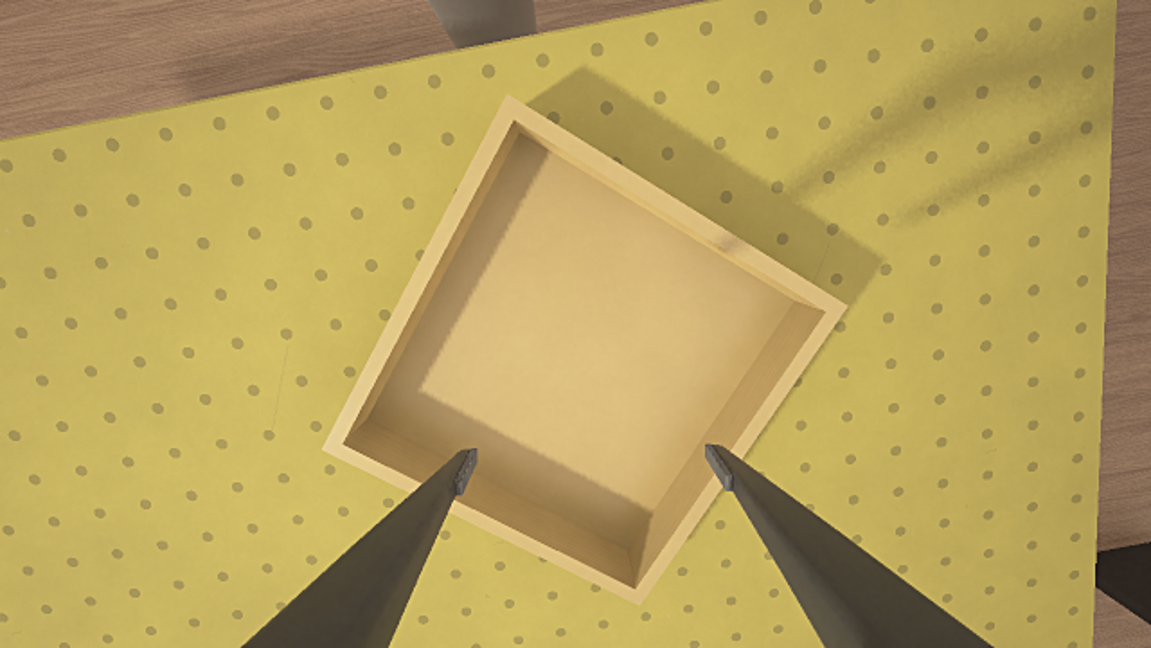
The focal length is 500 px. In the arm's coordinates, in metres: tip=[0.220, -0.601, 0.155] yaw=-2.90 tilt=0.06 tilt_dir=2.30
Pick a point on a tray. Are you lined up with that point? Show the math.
Tray: at (579, 357)
Where the gripper would land: (577, 350)
Error right in the image ≈ 0.001 m
Error up in the image ≈ -0.004 m
Image right, in the arm's axes = (cos(yaw), sin(yaw)) = (cos(-2.90), sin(-2.90)) = (-0.971, -0.239)
Image up, in the arm's axes = (-sin(yaw), cos(yaw)) = (0.239, -0.971)
Move = error right × image right + error up × image up = 0.001 × (-0.971, -0.239) + (-0.004) × (0.239, -0.971) = (-0.002, 0.004) m
Target = tip + move = (0.220, -0.601) + (-0.002, 0.004) = (0.218, -0.597) m
Length of the move = √((-0.002)² + 0.004²) = 0.004 m
Lined up (within 0.02 m)? 0.004 < 0.02, so yes
